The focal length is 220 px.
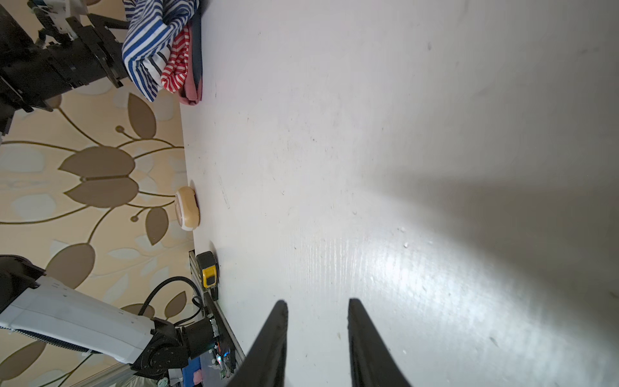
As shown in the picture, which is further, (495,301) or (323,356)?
(323,356)

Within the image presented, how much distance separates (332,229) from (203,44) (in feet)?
1.087

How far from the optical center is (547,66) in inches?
2.95

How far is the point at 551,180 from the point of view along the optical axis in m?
0.078

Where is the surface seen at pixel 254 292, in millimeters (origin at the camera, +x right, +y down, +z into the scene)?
(-84, 138, 314)

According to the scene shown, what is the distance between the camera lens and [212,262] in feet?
1.518

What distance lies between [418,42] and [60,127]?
0.767 m

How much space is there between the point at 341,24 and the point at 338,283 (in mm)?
168

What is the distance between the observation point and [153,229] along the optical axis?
678mm

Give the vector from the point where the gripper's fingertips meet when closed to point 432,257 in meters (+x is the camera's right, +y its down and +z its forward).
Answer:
(0.062, -0.018, 0.019)

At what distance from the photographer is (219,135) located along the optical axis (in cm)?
32.4

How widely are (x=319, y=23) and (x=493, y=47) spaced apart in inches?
4.19

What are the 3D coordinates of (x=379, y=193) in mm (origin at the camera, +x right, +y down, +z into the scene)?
(41, 1, 132)

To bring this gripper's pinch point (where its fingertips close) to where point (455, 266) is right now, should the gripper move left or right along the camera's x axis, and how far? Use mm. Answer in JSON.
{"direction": "right", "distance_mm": 70}

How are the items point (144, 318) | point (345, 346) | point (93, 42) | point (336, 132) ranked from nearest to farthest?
1. point (336, 132)
2. point (345, 346)
3. point (93, 42)
4. point (144, 318)

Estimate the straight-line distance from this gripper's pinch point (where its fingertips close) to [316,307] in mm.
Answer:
111

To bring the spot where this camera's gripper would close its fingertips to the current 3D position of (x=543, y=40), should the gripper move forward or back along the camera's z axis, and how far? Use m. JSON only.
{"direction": "back", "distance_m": 0.020}

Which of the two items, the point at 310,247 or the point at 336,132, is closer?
the point at 336,132

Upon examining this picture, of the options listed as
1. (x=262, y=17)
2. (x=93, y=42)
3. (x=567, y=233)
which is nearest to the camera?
(x=567, y=233)

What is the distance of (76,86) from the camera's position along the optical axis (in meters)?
0.360

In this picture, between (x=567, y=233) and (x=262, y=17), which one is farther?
(x=262, y=17)

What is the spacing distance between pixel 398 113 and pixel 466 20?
1.63 inches

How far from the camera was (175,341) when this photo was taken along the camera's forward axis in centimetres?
44.8

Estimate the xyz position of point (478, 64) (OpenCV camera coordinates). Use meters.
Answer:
(0.068, -0.048, 0.088)

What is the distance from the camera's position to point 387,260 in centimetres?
13.4

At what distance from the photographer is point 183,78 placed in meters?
0.354

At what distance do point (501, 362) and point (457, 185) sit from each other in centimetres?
7.6
